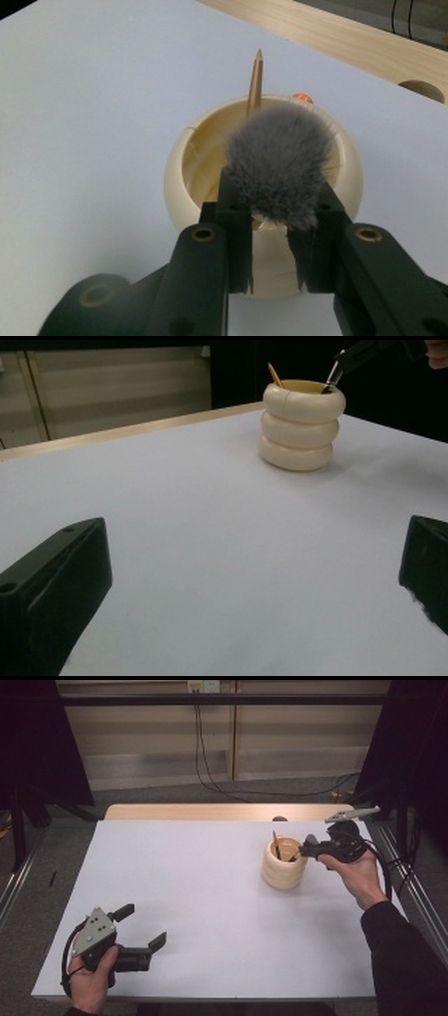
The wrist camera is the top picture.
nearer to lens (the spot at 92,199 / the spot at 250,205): The spot at 250,205
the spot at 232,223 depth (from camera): 0.077 meters
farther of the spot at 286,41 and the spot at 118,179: The spot at 286,41
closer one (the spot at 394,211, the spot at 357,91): The spot at 394,211
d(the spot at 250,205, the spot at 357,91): 0.263 meters
